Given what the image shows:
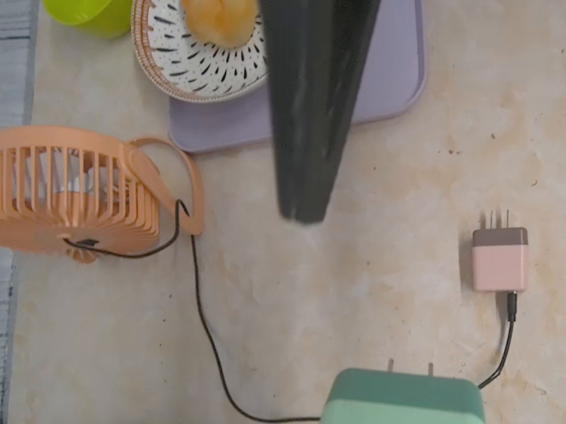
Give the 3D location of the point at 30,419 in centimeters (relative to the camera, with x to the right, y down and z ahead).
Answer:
(-25.6, 20.6, 49.2)

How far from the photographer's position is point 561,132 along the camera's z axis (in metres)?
0.315

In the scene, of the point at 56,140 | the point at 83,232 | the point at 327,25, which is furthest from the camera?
the point at 83,232

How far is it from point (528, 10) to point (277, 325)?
1.097 feet

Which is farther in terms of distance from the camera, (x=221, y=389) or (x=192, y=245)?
(x=192, y=245)

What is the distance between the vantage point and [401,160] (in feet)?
1.219

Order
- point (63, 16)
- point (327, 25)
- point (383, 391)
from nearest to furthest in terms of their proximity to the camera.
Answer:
point (327, 25) → point (383, 391) → point (63, 16)

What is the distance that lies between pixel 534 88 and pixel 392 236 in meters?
0.163

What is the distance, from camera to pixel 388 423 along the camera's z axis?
9.1cm

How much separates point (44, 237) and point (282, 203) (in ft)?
1.203

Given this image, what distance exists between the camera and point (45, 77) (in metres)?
0.600

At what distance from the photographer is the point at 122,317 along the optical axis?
46.8cm

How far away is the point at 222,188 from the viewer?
449mm

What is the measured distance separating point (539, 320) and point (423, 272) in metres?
0.097

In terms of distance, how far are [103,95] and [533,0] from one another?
0.451 meters

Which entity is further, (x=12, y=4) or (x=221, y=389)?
(x=12, y=4)

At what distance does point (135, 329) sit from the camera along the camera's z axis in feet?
1.500

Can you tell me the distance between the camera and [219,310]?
419mm

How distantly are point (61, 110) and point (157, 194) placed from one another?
9.40 inches

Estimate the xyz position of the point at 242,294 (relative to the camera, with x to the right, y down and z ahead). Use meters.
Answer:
(-0.034, 0.074, 0.412)

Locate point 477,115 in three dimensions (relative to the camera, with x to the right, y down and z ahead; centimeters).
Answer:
(16.5, -7.7, 35.0)

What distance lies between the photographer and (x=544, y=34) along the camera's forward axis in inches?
13.37

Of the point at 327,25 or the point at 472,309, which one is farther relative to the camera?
the point at 472,309
